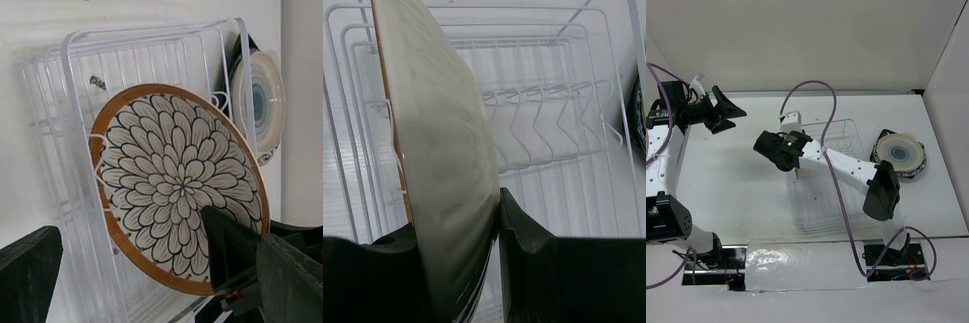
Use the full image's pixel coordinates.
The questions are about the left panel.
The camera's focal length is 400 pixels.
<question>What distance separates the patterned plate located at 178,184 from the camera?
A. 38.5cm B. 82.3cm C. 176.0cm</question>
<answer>A. 38.5cm</answer>
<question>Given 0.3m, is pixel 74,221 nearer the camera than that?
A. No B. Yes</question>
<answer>A. No</answer>
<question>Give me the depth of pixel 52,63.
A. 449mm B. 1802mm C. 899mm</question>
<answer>A. 449mm</answer>
